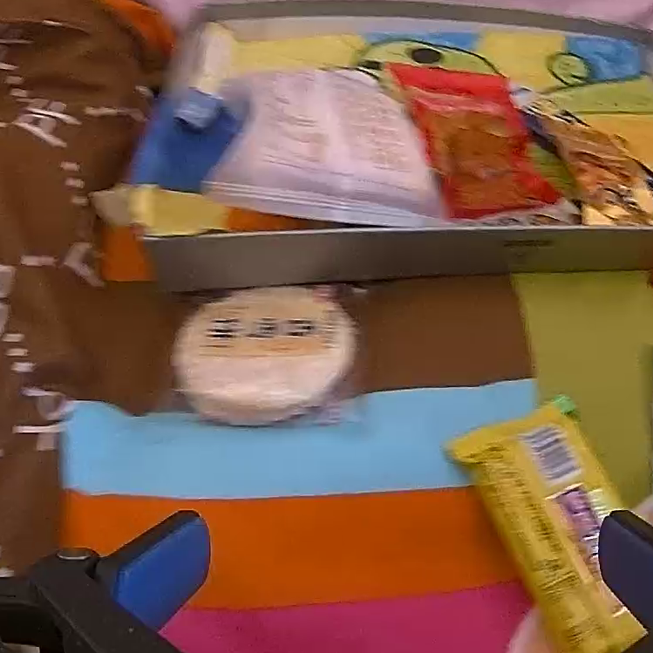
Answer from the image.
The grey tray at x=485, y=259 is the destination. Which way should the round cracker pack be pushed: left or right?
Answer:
Right.
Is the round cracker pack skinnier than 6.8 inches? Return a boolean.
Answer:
True
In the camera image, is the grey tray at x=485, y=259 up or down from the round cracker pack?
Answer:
Up.
